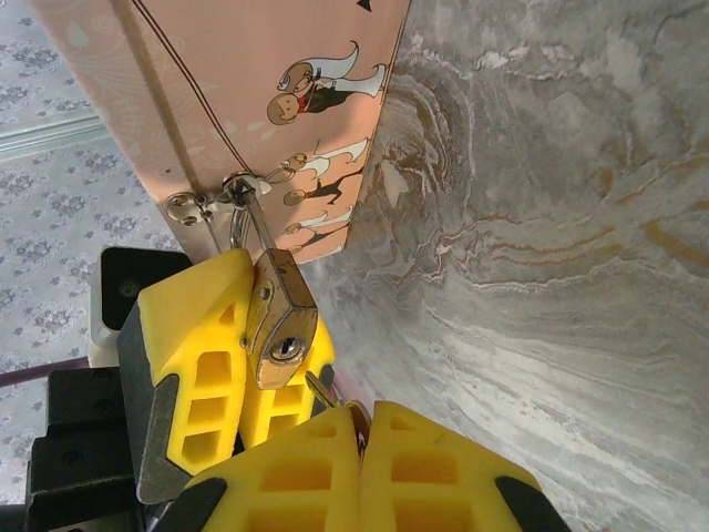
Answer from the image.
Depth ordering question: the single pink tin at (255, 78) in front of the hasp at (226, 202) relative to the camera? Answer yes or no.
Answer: Yes
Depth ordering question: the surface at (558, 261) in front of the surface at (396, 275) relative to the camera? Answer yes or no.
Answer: Yes
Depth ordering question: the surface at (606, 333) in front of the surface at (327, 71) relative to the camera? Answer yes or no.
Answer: Yes
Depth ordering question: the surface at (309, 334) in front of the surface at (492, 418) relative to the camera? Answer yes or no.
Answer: Yes
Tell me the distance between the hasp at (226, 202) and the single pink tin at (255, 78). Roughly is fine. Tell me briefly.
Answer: The distance from the hasp at (226, 202) to the single pink tin at (255, 78) is 53 mm.
